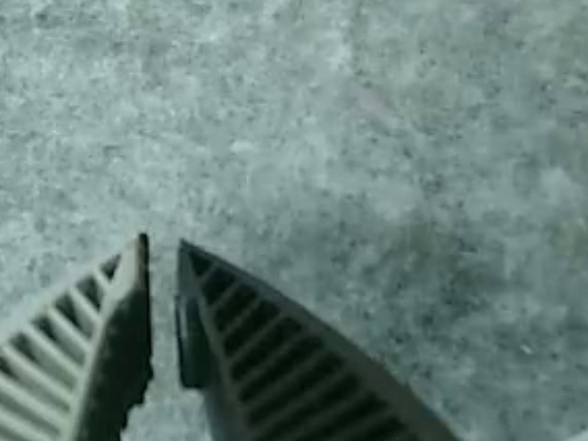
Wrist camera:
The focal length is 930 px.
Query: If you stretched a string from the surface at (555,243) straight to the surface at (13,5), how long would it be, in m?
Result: 0.110
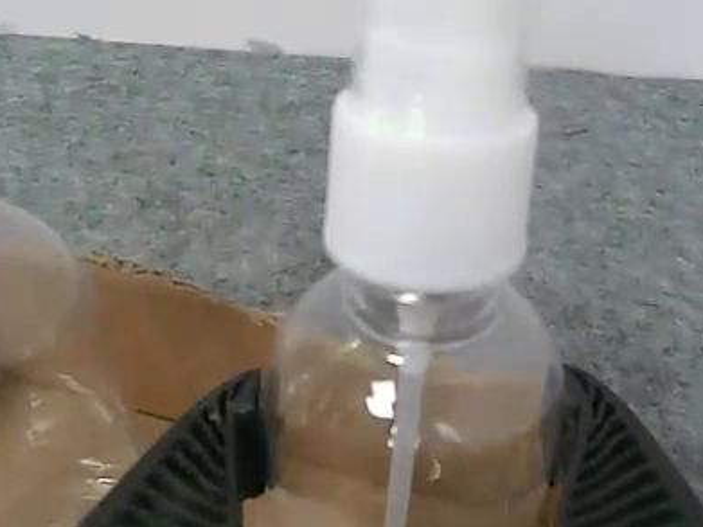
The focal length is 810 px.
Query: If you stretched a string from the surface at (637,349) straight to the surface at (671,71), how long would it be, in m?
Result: 0.131
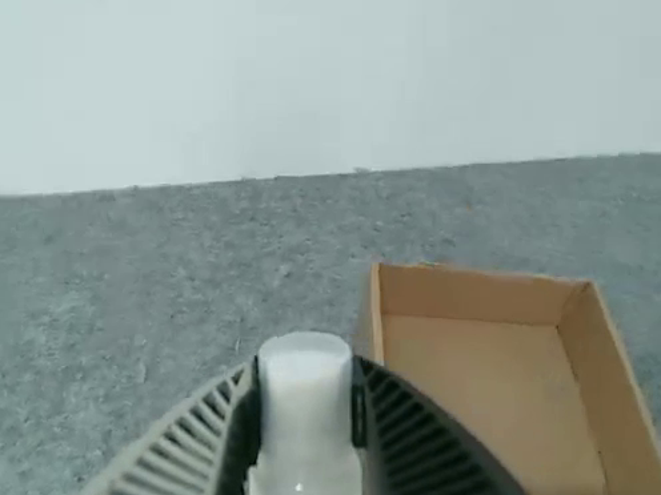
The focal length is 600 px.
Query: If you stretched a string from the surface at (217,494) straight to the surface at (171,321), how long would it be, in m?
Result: 0.303
